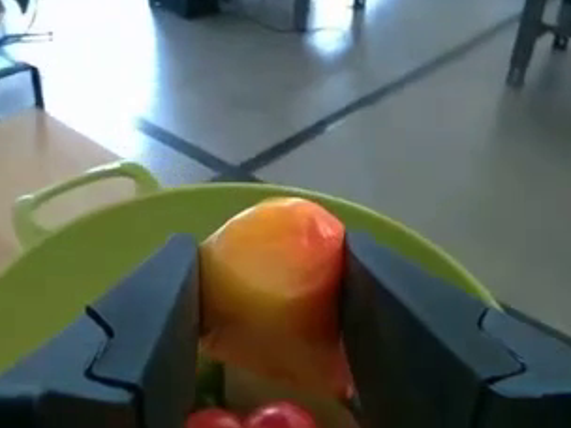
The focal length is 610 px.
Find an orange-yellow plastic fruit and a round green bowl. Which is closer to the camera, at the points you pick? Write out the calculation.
Orange-yellow plastic fruit: pixel (273, 256), depth ~ 9.7 cm
Round green bowl: pixel (77, 258), depth ~ 20.0 cm
Depths: 9.7 < 20.0
Closer: orange-yellow plastic fruit
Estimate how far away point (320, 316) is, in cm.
9.6
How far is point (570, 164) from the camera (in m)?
2.21
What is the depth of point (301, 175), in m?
2.19
